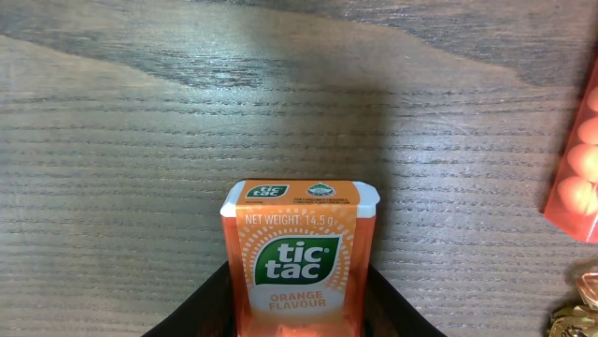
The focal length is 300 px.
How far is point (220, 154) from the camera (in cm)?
8.6
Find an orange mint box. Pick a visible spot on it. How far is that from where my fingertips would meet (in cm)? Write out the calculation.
Where the fingertips would meet: at (293, 281), depth ≈ 9.6 cm
Orange mint box: at (297, 223), depth ≈ 7.3 cm
Ahead = object depth - fingertip depth = 7.3 - 9.6 = -2.3 cm
Right of the fingertips ≈ 0.1 cm
Down from the fingertips ≈ -2.3 cm
Straight-line distance = √(ahead² + right² + down²) = √((-2.3)² + 0.1² + (-2.3)²) = 3.3 cm
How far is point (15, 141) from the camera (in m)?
0.087
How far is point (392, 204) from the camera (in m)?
0.089
